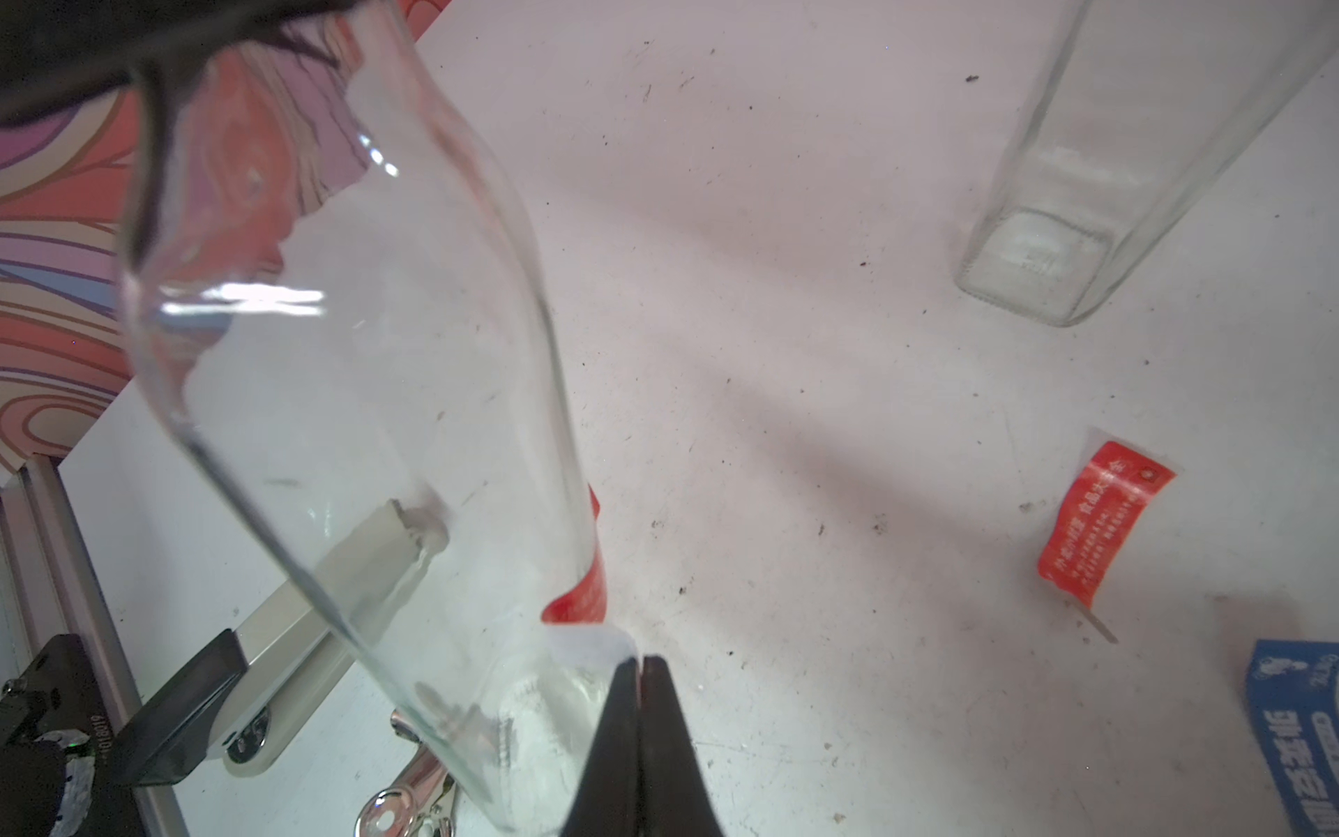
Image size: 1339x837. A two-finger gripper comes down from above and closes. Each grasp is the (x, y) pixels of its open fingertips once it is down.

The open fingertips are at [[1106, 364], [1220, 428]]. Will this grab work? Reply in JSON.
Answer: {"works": false, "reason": "misses"}

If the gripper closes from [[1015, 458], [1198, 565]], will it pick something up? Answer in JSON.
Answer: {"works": false, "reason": "slips"}

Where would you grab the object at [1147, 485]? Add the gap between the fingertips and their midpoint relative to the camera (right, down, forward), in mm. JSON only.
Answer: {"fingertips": [[1028, 427], [1230, 534]], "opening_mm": 65, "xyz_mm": [181, 21, 179]}

